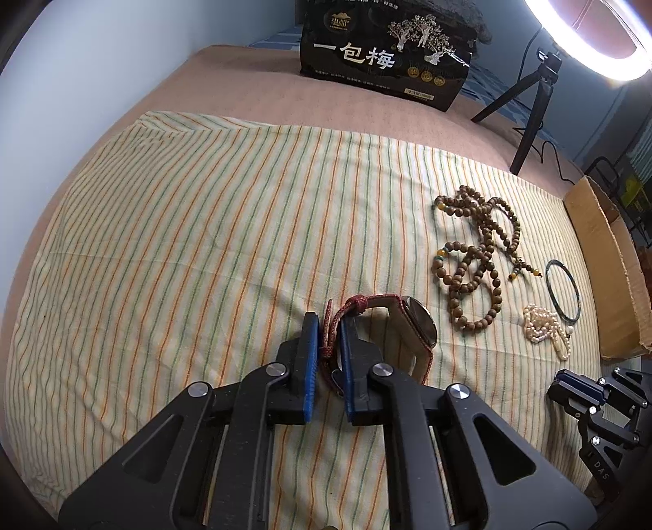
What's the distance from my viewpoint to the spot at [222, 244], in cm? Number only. 14.3
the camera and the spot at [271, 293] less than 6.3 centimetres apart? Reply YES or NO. NO.
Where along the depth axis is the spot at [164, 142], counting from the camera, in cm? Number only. 18.2
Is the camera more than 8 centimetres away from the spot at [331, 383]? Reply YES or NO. YES.
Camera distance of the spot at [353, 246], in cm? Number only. 15.7
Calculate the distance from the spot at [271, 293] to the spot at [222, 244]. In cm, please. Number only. 4.4
